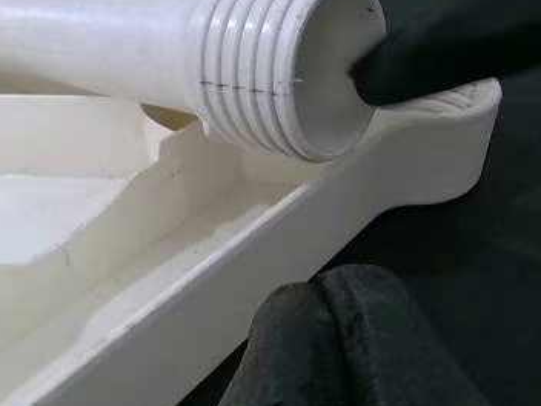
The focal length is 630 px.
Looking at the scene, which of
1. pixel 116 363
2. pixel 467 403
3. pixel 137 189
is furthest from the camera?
pixel 137 189

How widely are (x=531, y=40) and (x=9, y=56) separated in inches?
6.76

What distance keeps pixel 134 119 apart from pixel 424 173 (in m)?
0.097

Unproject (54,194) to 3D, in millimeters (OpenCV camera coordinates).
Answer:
(-78, -3, 230)

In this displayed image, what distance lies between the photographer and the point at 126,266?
18.6 cm

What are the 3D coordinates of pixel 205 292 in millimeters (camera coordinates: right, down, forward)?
(-14, 20, 139)

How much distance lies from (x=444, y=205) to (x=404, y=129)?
0.038 m

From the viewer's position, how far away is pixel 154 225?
0.631 feet

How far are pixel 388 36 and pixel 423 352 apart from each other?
0.326ft

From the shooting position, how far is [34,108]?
0.222 meters

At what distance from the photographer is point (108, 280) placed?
182 millimetres

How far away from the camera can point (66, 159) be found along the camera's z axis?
0.763 feet

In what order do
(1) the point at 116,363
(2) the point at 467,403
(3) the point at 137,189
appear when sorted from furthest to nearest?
(3) the point at 137,189 → (1) the point at 116,363 → (2) the point at 467,403

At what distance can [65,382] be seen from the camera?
0.399 feet

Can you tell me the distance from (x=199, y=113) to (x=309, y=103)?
0.107ft

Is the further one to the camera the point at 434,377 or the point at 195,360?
the point at 195,360

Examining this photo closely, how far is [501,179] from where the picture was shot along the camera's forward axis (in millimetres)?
234

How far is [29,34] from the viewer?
212 millimetres

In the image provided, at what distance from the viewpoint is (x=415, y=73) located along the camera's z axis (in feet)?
0.478

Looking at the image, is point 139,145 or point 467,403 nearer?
point 467,403

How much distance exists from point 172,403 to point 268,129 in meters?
0.069

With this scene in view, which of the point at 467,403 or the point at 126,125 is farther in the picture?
the point at 126,125

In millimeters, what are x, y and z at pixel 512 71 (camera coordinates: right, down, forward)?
(57, -31, 146)
